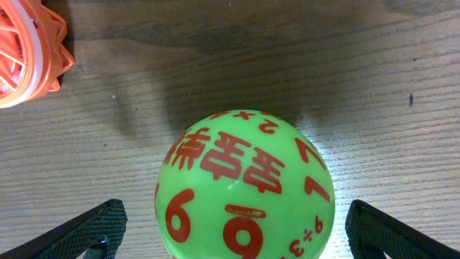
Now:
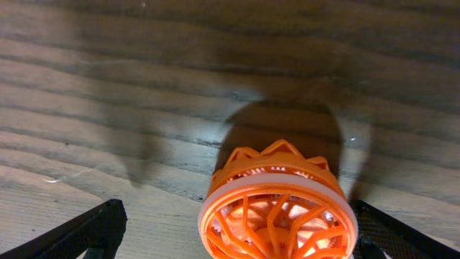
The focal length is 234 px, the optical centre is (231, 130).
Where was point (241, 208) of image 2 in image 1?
out of view
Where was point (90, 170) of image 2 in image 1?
out of view
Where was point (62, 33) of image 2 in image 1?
out of view
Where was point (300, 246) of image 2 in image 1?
out of view
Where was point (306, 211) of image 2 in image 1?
out of view
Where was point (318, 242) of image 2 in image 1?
out of view
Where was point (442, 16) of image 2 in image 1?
out of view
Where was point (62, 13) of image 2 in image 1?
out of view
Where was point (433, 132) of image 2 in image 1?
out of view
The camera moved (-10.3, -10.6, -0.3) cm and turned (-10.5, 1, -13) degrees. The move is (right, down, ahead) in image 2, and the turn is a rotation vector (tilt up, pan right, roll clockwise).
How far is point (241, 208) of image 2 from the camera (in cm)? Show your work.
Same point in image 1: out of view, so can't triangulate
Depth by eye ≈ 7.2 cm
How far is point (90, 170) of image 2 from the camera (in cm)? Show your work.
Same point in image 1: out of view, so can't triangulate
Depth by eye ≈ 10.6 cm
